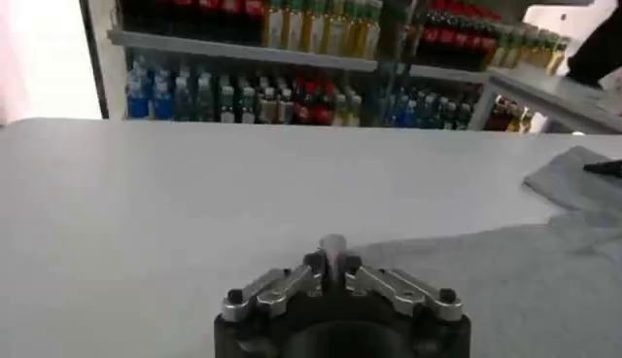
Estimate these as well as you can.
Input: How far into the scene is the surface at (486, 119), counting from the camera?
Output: 1271 mm
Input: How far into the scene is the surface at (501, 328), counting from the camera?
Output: 208 mm
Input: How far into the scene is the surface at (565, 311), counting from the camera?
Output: 230 mm
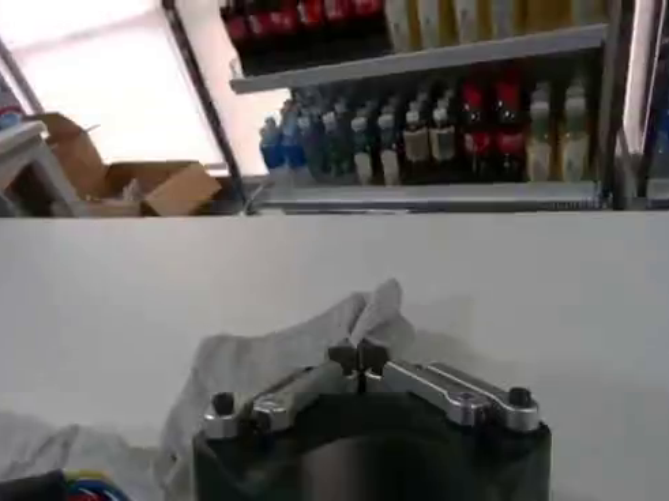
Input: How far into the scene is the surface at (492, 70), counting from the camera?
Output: 1086 mm
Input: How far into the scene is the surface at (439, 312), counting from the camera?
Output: 258 mm
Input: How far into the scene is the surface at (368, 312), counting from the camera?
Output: 246 mm
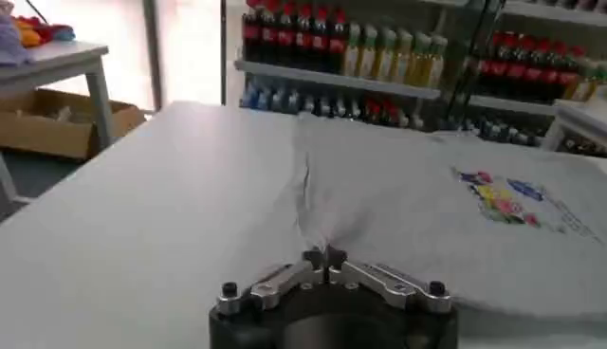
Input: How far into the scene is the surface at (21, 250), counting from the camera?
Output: 270 mm
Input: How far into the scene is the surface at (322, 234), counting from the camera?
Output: 331 mm
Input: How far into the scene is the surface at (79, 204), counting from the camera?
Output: 331 mm
